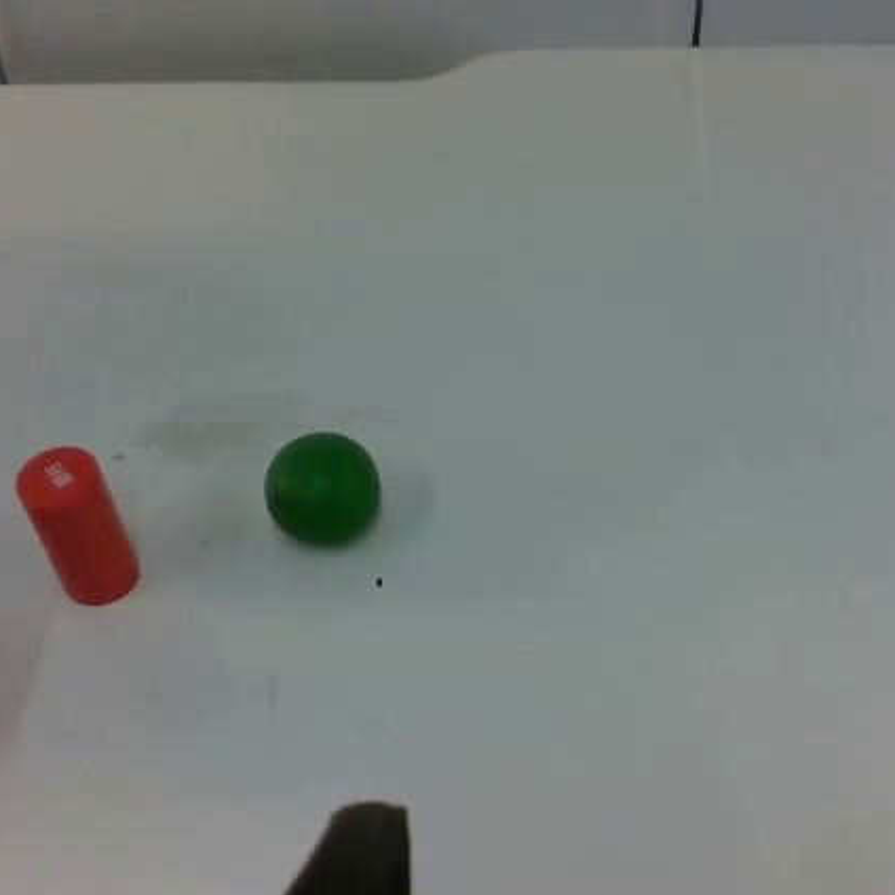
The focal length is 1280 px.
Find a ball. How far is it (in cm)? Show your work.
Location: (324, 486)
Opposite edges: (267, 489), (381, 489)
Span in pixels = 381 - 267 = 114 px
Physical span ~ 4.2 cm
Distance from the camera = focal length * physical span / span in pixels = 1280 * 4.2 / 114 = 47.2 cm
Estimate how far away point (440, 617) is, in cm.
47.5
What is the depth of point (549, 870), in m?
0.410
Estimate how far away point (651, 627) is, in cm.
46.9
